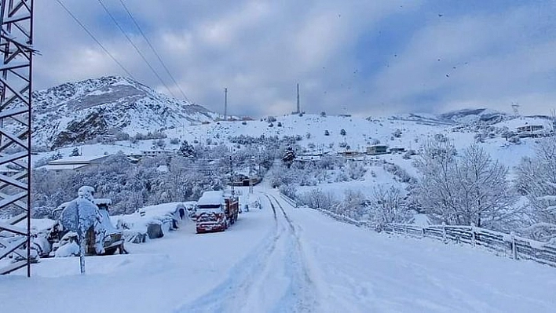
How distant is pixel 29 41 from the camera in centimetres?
782

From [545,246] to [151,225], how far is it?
16482 mm

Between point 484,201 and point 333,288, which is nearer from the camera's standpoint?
point 333,288

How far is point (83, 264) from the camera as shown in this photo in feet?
27.4

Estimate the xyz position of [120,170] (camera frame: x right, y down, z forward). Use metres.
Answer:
(-26.55, 2.38, 67.25)

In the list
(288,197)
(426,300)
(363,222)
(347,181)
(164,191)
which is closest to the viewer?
(426,300)

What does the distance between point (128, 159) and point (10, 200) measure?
7232 cm

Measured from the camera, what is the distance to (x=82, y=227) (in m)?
8.23

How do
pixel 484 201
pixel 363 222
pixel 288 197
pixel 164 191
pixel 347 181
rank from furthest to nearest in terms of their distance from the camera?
1. pixel 347 181
2. pixel 288 197
3. pixel 164 191
4. pixel 363 222
5. pixel 484 201

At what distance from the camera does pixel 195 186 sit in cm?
5884

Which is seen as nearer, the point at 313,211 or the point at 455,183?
the point at 455,183

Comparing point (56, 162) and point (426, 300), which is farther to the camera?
point (56, 162)

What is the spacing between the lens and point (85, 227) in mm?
8289

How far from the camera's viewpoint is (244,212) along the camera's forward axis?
40.1 meters

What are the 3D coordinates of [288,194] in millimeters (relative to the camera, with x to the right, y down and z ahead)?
(1902, 6764, 71562)

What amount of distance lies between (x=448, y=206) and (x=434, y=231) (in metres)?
9.44

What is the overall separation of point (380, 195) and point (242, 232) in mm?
25779

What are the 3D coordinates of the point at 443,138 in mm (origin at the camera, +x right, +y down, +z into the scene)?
(13976, -1527, 33719)

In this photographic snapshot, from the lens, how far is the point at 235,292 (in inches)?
304

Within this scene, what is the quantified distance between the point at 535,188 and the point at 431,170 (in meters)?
6.88

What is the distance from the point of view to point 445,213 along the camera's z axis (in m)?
27.8

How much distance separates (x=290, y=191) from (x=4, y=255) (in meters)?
67.1

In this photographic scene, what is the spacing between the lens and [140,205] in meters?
52.6
